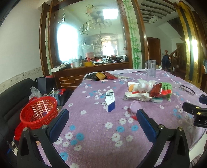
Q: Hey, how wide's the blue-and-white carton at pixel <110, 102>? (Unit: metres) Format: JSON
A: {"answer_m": 0.035}
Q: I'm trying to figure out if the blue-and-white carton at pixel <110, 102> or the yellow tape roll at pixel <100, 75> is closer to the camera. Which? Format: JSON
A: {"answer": "blue-and-white carton"}
